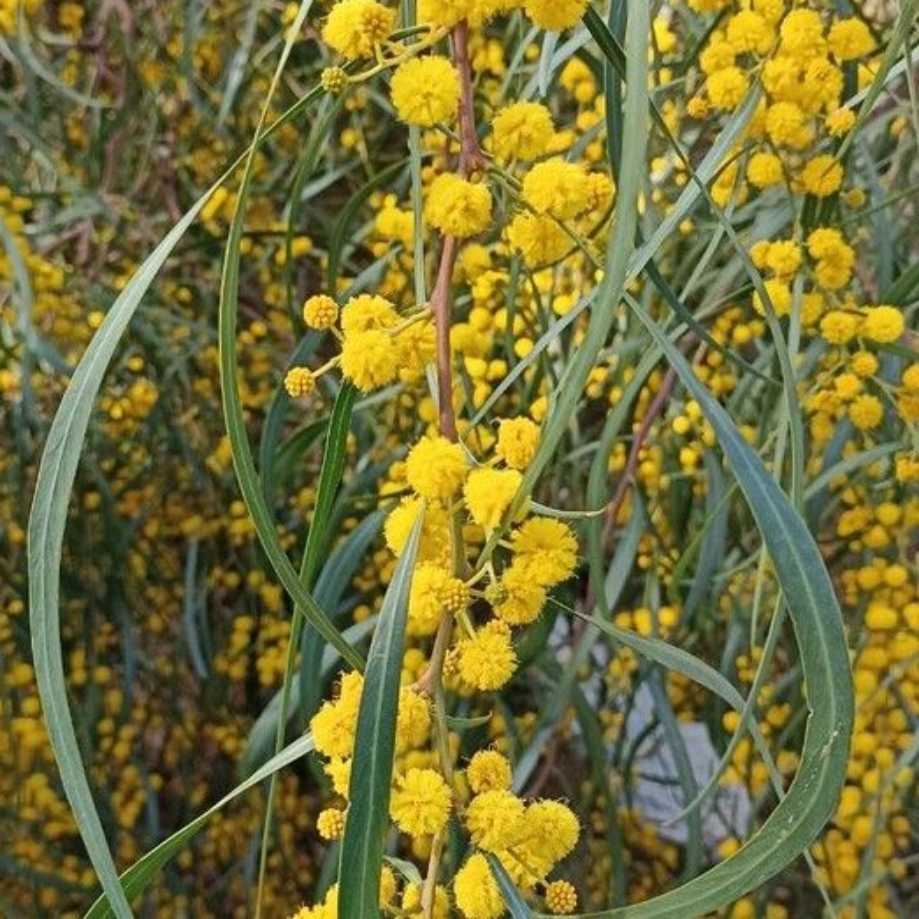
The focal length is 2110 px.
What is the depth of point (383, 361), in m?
0.314
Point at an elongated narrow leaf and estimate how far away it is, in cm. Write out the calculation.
Position in the image: (55, 528)
Edge pixels: (118, 914), (294, 106)
Size in the image = sqrt((294 - 118)**2 + (914 - 106)**2) = 827 px
Physical size ~ 11.7 cm
Depth = focal length * physical size / size in the image = 2110 * 11.7 / 827 = 29.9 cm
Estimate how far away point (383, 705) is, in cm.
28.7
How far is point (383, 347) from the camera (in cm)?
31.4
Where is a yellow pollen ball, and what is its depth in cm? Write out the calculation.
Position in the image: (426, 90)
Edge pixels: (408, 123), (441, 57)
Size in the image = sqrt((441 - 408)**2 + (123 - 57)**2) = 74 px
Physical size ~ 1.1 cm
Depth = focal length * physical size / size in the image = 2110 * 1.1 / 74 = 31.4 cm
